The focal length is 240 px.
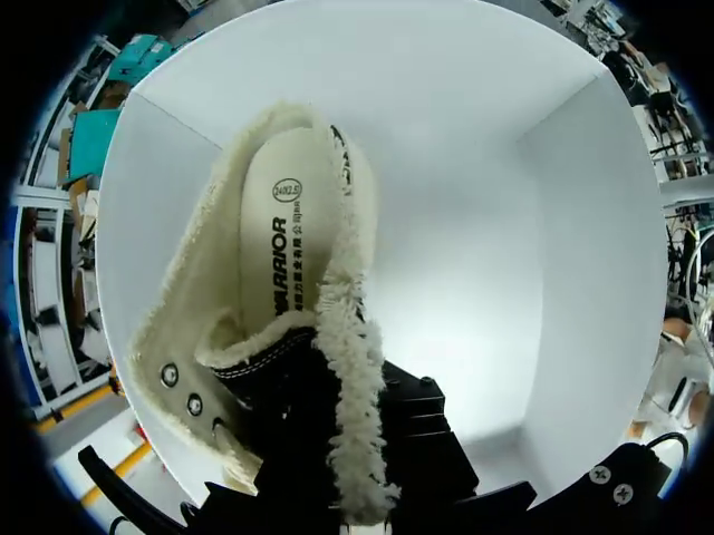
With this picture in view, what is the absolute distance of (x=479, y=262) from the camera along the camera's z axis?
18.0cm

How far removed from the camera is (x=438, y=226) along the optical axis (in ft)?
0.58

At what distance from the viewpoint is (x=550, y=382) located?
0.549ft

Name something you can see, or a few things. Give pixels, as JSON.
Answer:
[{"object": "shoe", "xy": [296, 255]}]

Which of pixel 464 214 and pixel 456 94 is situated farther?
pixel 464 214

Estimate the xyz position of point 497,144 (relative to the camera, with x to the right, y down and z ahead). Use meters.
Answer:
(0.126, -0.122, 0.172)

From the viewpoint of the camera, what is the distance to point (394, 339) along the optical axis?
0.18 metres

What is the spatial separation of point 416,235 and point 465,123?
0.383ft

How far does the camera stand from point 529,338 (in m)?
0.18

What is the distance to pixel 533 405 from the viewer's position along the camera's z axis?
181 mm

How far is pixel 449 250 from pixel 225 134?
20.4cm

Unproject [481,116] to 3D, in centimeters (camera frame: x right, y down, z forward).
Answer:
(10.3, -13.7, 15.2)

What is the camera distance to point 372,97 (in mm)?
135

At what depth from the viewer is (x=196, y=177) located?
155mm

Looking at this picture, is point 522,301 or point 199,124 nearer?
point 199,124

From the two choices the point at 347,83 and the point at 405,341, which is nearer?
the point at 347,83

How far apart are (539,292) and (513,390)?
0.10 m

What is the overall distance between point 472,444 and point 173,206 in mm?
367
